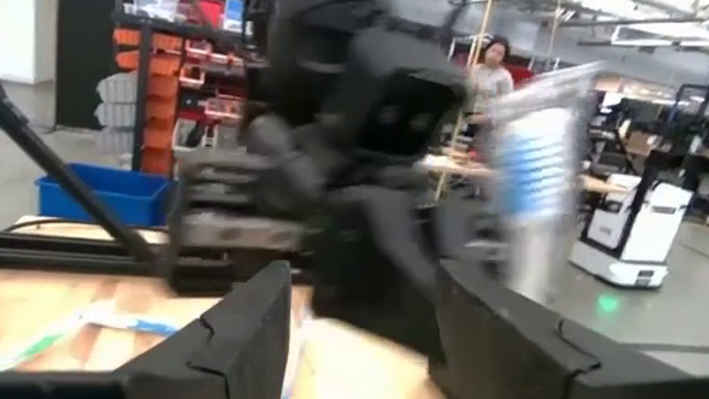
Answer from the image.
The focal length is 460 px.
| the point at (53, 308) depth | 51.4 cm |
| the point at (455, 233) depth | 19.3 cm |
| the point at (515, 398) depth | 7.3 cm |
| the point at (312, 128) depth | 21.9 cm |
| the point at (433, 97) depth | 20.1 cm |
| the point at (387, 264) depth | 16.6 cm |
